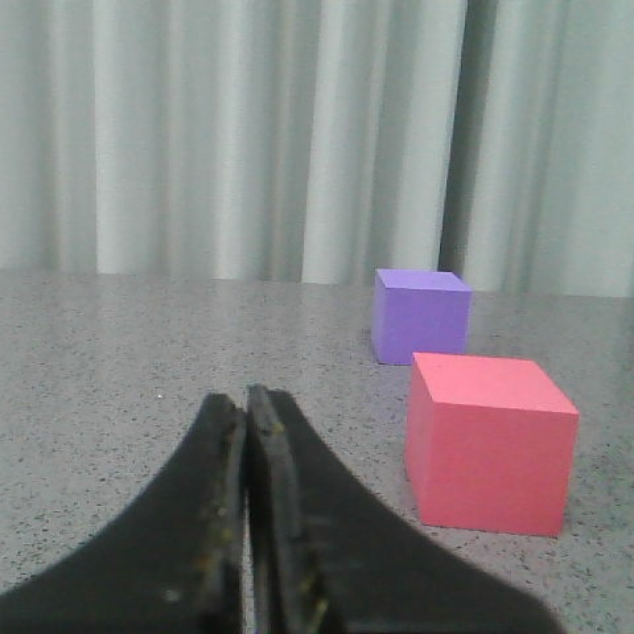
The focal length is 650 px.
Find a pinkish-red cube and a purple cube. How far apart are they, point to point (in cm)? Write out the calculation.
Pinkish-red cube: at (490, 423), depth: about 27.8 cm
Purple cube: at (420, 311), depth: about 47.3 cm
Gap in the image plane: about 4.7 cm
Depth gap = 47.3 - 27.8 = 19.5 cm
Distance = sqrt(gap in the image plane^2 + depth gap^2) = sqrt(4.7^2 + 19.5^2) = 20.1 cm
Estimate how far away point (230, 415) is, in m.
0.109
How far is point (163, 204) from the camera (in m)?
0.733
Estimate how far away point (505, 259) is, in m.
0.709
